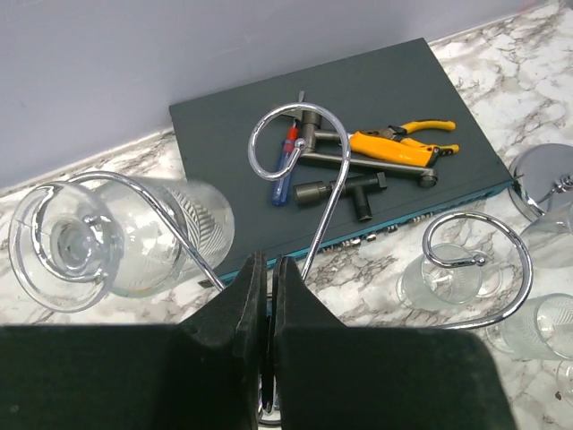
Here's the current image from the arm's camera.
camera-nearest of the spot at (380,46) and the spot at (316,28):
spot at (316,28)
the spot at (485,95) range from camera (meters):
0.60
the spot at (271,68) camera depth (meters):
0.56
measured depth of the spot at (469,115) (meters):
0.53
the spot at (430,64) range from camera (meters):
0.57
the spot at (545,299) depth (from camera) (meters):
0.37
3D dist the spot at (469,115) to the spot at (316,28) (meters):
0.27
